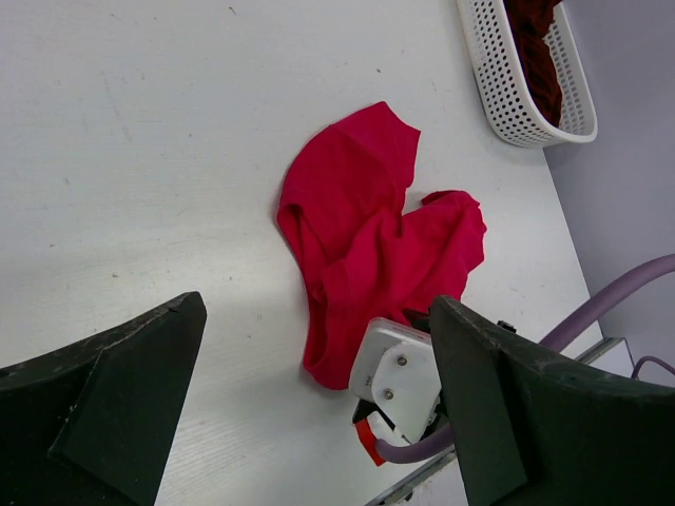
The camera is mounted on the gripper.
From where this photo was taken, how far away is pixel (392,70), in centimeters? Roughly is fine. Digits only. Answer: 57
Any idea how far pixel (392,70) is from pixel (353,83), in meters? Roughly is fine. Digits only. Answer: 0.09
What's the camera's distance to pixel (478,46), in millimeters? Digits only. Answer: 673
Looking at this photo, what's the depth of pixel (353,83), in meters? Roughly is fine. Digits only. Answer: 0.52
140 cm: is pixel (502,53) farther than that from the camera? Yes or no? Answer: No.
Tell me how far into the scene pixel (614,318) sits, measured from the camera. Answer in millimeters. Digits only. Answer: 786
